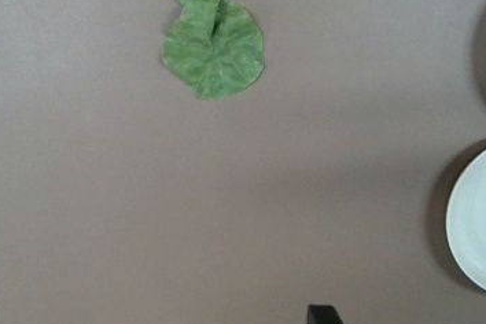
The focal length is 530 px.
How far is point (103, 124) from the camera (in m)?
0.62
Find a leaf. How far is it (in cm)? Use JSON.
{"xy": [212, 48], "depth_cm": 59.8}
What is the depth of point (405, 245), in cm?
63.3
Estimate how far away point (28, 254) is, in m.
0.64
